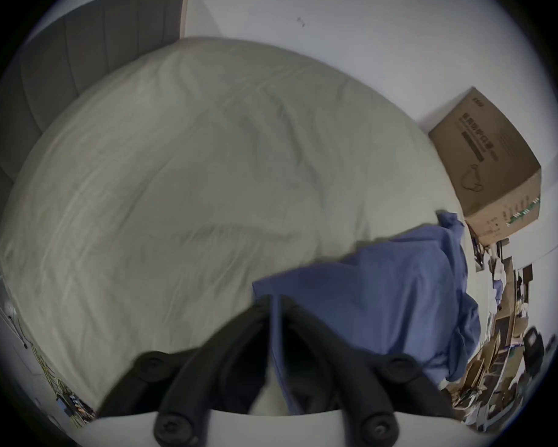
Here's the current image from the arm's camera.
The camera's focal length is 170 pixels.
In this image, the depth of the point at x=209, y=217 is roughly 0.166m.
Measured from the camera, the closer of the point at x=338, y=109 and the point at x=272, y=221 is the point at x=272, y=221.
The distance from the camera to the point at x=175, y=315 is 0.124m.
The range from the camera to the point at x=402, y=118 is 0.548m.
The estimated depth of the point at x=253, y=192 from the camera is 0.189m.
